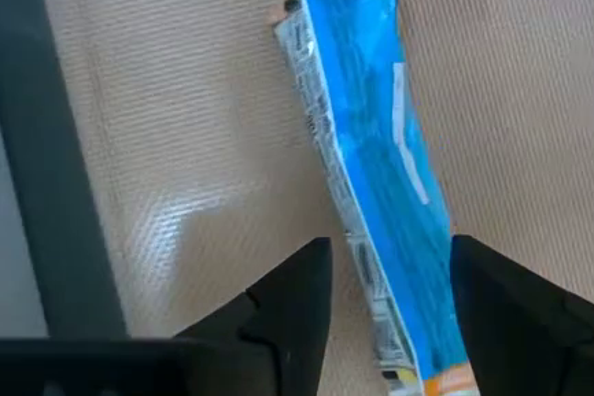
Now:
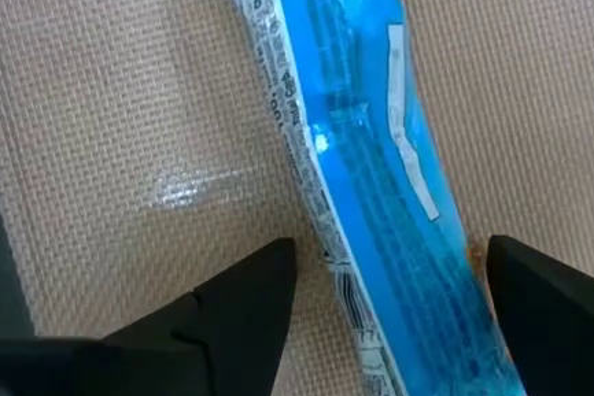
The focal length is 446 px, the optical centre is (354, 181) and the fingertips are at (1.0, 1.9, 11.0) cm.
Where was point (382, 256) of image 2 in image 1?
[389, 229]
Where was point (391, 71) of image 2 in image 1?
[395, 97]
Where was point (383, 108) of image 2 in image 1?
[389, 123]
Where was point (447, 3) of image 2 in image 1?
[436, 46]
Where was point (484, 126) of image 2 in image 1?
[464, 140]
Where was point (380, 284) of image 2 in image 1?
[388, 249]
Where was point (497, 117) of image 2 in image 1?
[473, 133]
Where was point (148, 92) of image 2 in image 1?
[210, 108]
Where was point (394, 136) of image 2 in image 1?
[397, 143]
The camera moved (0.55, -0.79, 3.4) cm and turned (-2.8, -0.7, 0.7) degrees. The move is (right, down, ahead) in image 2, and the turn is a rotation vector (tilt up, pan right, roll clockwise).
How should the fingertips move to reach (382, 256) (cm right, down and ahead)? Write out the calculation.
Same point in image 1: (389, 229)
Lens distortion: small
Corrected for the turn = (389, 229) rotated by (2.8, 0.7, -0.7) degrees = (395, 207)
Disparity in y = 207 - 256 = -49 px
Pixels from centre = 207 - 181 = 26 px
Depth = (focal length * move down - pixels from centre * move ahead) / disparity = (446 * (-0.79) - 26 * 3.4) / (-49) = (-352.34 - 88.4) / (-49) = -440.74 / (-49) = 9.0 cm
Right of the camera = (x - centre x) * depth / focal length = (382 - 354) * 9.0 / 446 = 0.6 cm
Down from the camera = (y - centre y) * depth / focal length = (256 - 181) * 9.0 / 446 = 1.5 cm
From the fingertips = (right, down, depth) - fingertips = (0.6, 1.5, 9.0) - (1.0, 1.9, 11.0) = (-0.4, -0.4, -2.0) cm
Between the fingers? maybe
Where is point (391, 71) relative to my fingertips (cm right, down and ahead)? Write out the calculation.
Same point in image 1: (395, 97)
Lens distortion: small
Corrected for the turn = (395, 97) rotated by (2.8, 0.7, -0.7) degrees = (400, 74)
Disparity in x = 400 - 391 = 9 px, too small to triangulate
Depth by eye ~ 9.7 cm
Right of the camera = (x - centre x) * depth / focal length = (391 - 354) * 9.7 / 446 = 0.8 cm
Down from the camera = (y - centre y) * depth / focal length = (71 - 181) * 9.7 / 446 = -2.4 cm
From the fingertips = (right, down, depth) - fingertips = (0.8, -2.4, 9.7) - (1.0, 1.9, 11.0) = (-0.2, -4.3, -1.3) cm
Between the fingers? no
